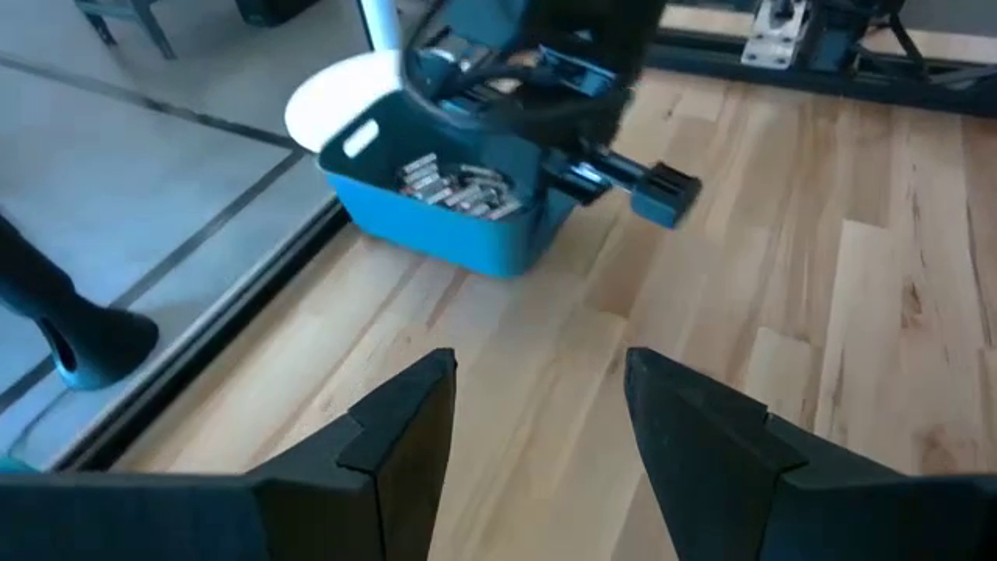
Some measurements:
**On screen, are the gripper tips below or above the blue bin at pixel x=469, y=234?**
The gripper tips appear below the blue bin at pixel x=469, y=234 in the camera image.

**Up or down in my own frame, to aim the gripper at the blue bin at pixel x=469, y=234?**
Move down.

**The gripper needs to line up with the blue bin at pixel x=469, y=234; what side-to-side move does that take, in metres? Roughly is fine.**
Should be 0.03 metres to the left.

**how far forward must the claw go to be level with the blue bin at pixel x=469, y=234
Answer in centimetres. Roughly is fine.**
It's 26 centimetres.

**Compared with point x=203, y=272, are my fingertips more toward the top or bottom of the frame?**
The fingertips are closer to the bottom edge than point x=203, y=272.

